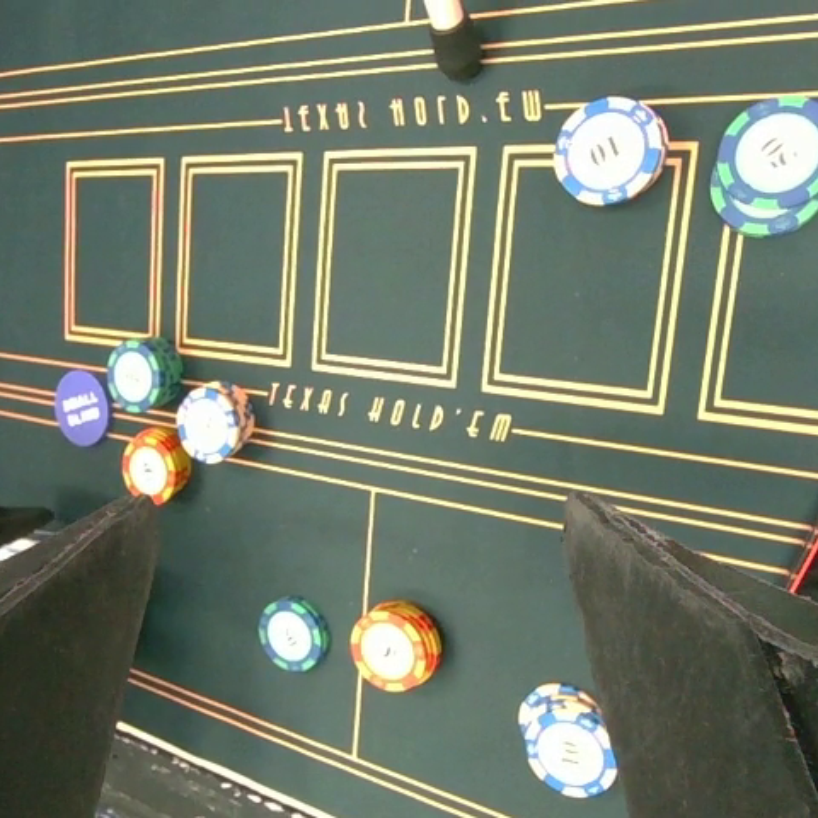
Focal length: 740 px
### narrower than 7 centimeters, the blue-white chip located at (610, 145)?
yes

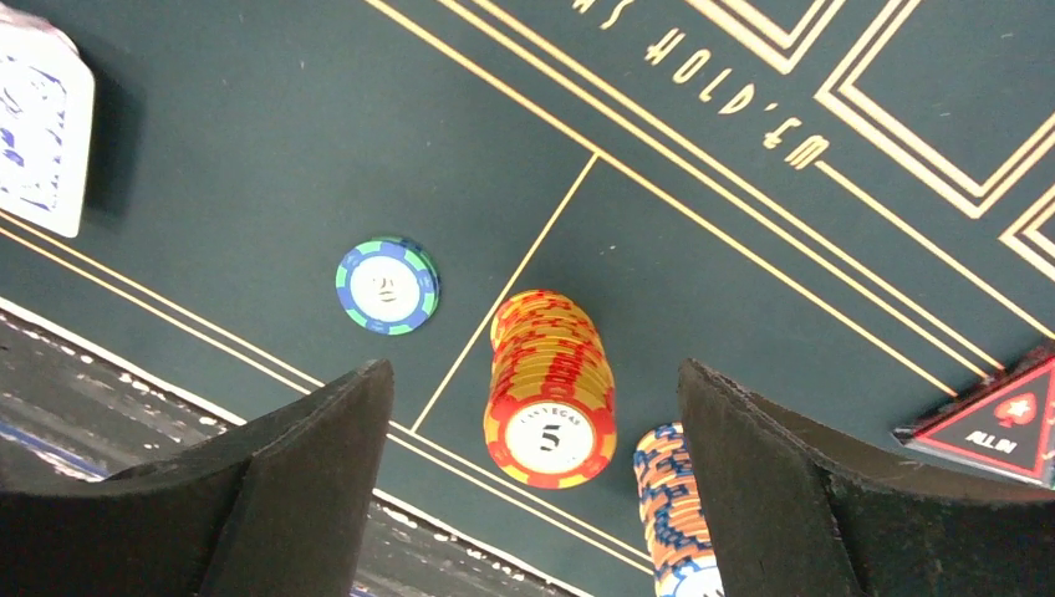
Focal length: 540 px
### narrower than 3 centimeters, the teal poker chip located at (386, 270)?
no

